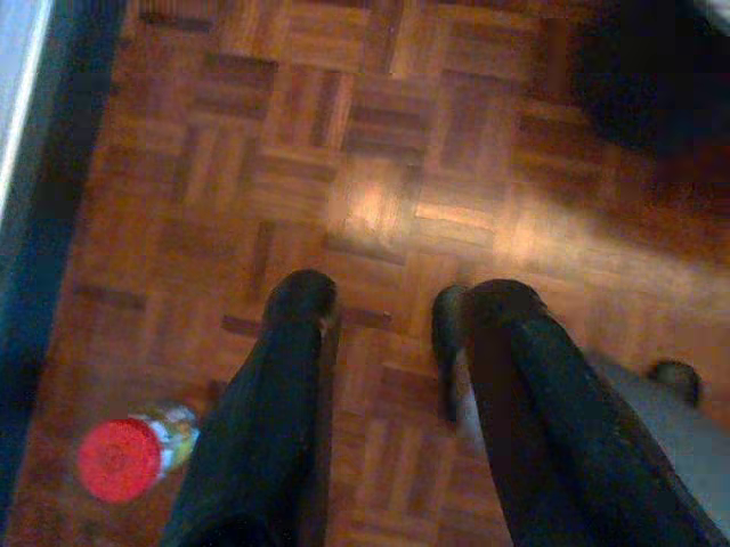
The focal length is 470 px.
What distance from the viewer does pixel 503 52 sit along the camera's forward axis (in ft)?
2.19

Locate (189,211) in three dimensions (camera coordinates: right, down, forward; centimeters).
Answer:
(-26.8, -9.2, 69.3)

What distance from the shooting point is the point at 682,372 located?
0.60 m

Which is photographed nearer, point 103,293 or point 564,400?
point 564,400

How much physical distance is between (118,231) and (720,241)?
873 mm

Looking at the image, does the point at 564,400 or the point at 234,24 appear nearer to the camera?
the point at 564,400

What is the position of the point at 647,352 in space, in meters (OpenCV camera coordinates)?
(0.380, 0.109, 0.613)

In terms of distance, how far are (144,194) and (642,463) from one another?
29.89 inches

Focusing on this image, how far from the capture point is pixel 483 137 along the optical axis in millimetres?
659

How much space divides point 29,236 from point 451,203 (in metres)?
0.59

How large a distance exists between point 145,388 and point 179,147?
1.208 ft

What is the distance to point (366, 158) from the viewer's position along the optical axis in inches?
26.52

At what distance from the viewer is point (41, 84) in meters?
0.62

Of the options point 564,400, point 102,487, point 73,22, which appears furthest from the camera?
point 73,22

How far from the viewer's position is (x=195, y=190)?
0.69 meters

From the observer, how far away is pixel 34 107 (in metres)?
0.61

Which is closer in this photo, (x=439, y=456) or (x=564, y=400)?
(x=564, y=400)

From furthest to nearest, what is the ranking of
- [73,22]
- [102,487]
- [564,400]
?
1. [73,22]
2. [102,487]
3. [564,400]

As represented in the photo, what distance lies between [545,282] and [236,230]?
451mm

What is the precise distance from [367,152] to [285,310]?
0.62 meters

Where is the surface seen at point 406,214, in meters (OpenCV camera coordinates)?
(0.057, -0.082, 0.661)

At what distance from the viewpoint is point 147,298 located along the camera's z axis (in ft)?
2.26

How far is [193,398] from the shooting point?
26.53 inches
